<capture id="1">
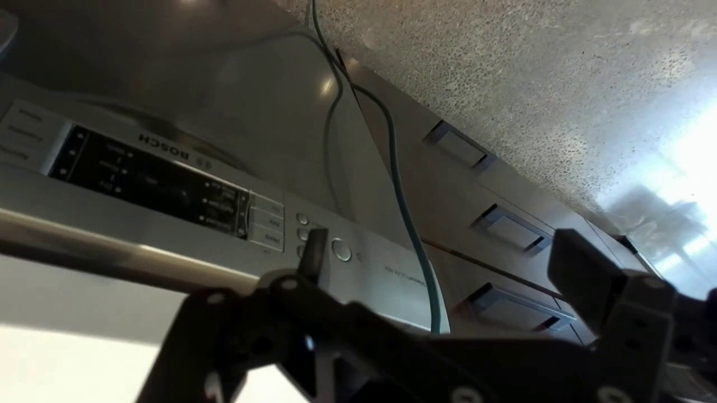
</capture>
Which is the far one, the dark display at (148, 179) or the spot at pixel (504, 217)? spot at pixel (504, 217)
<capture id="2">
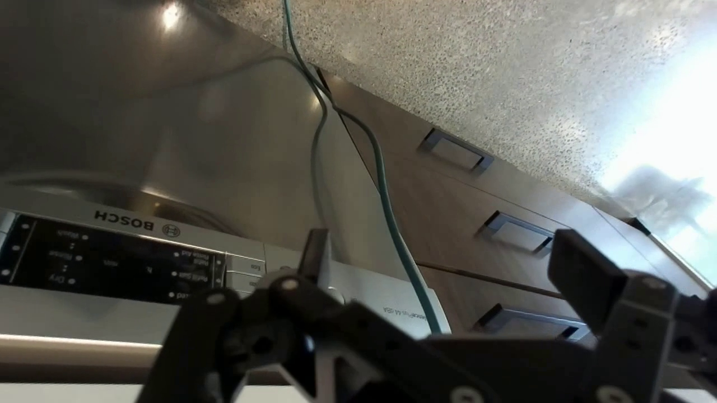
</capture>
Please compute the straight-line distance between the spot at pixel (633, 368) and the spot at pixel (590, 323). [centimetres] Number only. 6.3
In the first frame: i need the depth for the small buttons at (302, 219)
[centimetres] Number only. 33.9
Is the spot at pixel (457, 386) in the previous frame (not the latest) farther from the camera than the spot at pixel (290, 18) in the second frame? No
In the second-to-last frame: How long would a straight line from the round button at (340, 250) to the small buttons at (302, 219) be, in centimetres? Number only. 4.3
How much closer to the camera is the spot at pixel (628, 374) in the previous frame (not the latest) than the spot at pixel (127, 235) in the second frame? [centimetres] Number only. 18.4
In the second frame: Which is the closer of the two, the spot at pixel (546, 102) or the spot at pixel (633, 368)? spot at pixel (633, 368)
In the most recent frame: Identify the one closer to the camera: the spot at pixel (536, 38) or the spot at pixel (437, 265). spot at pixel (437, 265)
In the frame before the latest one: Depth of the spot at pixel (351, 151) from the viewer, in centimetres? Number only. 54.9
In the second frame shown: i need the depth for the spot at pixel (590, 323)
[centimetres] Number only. 13.3
